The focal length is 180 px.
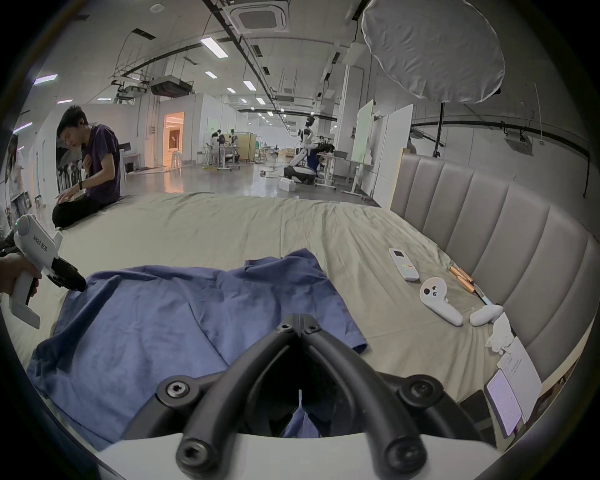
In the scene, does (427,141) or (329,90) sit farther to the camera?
(427,141)

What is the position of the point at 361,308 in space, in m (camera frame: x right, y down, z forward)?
(0.112, 0.126, 0.298)

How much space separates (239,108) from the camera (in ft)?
18.744

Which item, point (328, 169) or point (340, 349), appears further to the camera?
point (328, 169)

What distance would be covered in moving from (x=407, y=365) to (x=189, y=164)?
24.763 ft

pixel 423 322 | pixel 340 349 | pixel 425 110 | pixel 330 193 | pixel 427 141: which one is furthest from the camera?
pixel 427 141

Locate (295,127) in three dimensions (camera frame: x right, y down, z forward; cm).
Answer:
(-20.0, -435.3, 593.3)

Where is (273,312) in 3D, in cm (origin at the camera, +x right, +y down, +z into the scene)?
(-4.1, 11.2, 26.1)

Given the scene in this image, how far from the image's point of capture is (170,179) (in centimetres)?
362.0

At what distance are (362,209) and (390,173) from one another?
2140mm

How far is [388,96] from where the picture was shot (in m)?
4.401

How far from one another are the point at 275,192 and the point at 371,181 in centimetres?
191.6

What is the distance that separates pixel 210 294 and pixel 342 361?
281 mm

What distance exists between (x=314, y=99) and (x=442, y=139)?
6.067 meters

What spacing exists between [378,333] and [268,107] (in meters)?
7.882

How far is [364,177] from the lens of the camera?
147.50 inches

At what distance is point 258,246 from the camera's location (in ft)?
1.448

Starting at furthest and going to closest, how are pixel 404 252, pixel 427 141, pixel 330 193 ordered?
pixel 427 141
pixel 330 193
pixel 404 252

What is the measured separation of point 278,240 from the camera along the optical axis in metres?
0.481

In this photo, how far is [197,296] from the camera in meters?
0.266

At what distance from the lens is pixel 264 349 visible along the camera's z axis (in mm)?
71

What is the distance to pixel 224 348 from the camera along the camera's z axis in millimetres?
199

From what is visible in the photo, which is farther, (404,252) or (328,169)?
(328,169)
